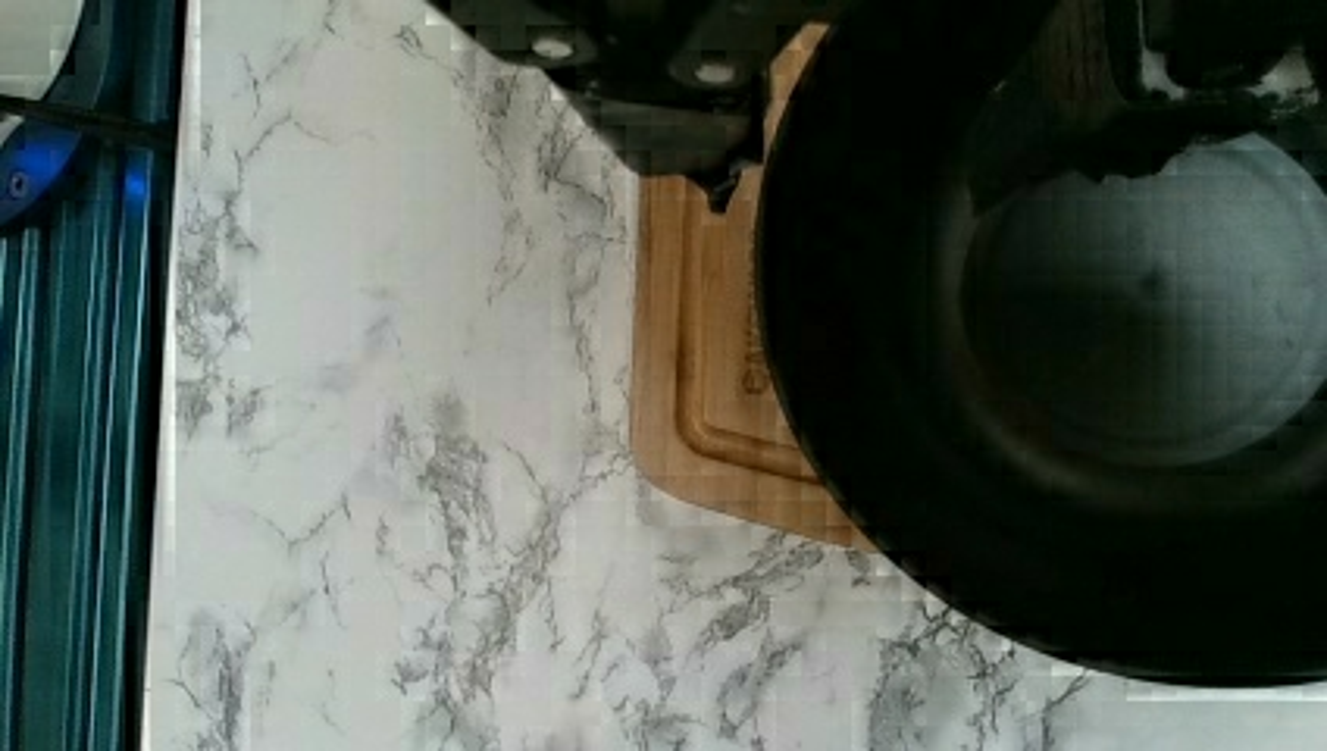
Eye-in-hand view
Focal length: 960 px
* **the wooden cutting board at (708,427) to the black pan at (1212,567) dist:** 5 in
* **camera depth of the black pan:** 9 in
